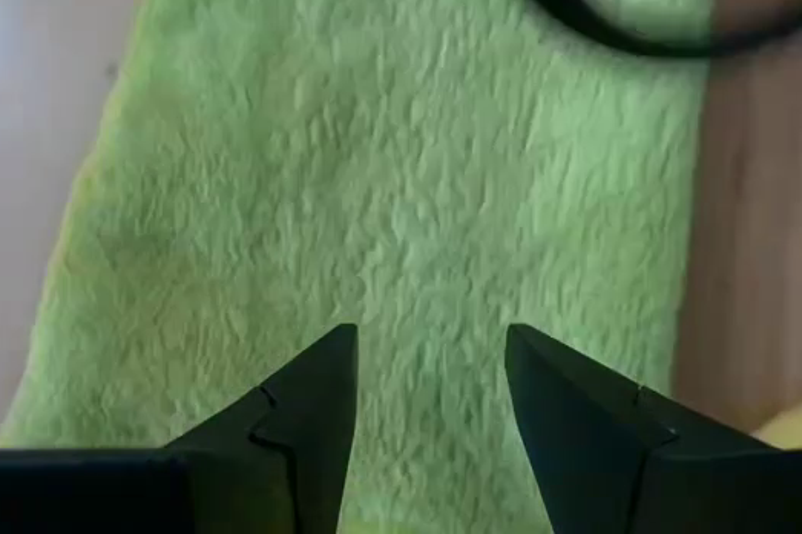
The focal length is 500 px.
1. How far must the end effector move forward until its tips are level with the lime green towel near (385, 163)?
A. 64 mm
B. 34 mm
B
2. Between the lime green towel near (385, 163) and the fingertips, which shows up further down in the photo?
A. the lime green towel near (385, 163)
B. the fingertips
B
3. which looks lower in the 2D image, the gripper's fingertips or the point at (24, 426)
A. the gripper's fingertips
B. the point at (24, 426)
B
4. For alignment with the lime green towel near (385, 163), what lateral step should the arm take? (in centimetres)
left by 1.3 cm
